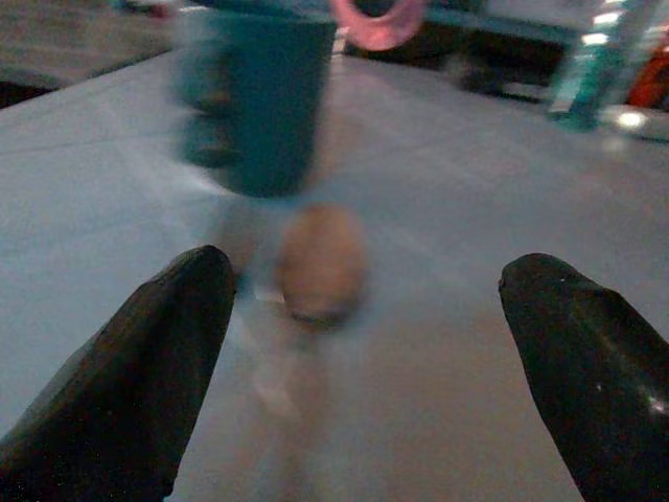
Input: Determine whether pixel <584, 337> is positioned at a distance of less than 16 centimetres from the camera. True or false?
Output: True.
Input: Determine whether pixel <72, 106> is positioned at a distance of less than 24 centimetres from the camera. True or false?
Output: False.
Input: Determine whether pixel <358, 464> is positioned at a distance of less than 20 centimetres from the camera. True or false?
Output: True.
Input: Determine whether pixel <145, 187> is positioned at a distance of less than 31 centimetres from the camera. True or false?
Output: True.
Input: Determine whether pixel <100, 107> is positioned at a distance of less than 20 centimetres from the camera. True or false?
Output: False.
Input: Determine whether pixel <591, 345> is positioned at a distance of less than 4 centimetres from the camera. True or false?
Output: False.
